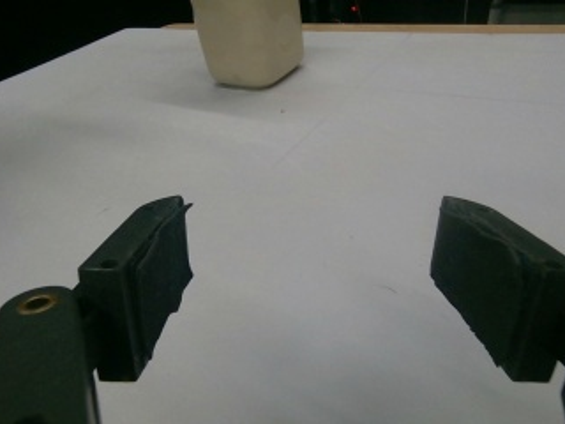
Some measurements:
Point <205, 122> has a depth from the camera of 0.329 m.
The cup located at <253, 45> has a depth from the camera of 0.333 m.
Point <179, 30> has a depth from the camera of 0.602 m.
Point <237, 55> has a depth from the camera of 0.343 m.
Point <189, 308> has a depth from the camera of 0.178 m.
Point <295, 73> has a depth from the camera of 0.388 m.
